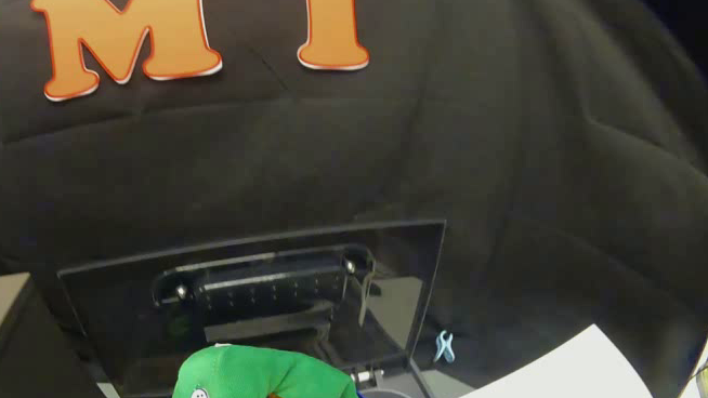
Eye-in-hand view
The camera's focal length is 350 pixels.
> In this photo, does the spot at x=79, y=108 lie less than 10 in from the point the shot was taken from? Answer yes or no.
No.
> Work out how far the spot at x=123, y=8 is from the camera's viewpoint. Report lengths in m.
0.492 m.
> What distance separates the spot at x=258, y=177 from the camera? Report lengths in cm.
76.6 cm.
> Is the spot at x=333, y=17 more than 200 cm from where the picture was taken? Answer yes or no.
No.
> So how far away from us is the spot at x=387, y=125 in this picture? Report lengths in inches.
33.8 in.
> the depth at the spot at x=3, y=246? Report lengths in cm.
53.1 cm.
